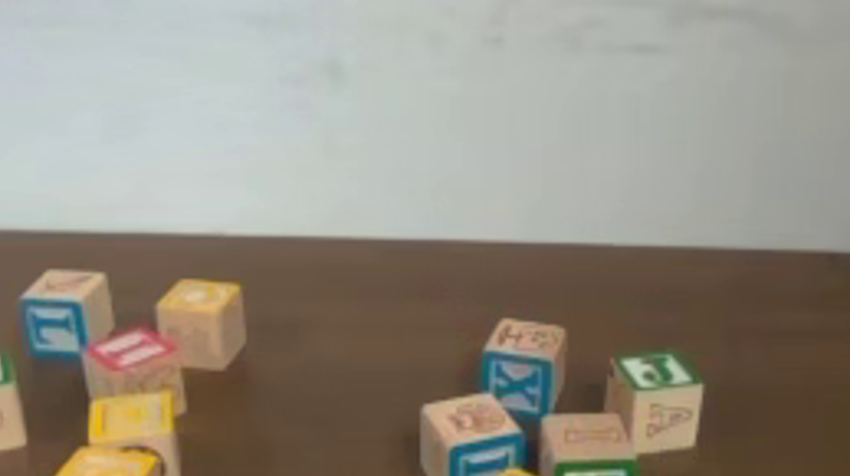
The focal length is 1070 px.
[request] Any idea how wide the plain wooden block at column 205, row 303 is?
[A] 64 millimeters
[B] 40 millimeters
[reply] B
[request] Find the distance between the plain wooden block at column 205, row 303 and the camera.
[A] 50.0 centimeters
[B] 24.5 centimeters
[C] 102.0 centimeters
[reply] A
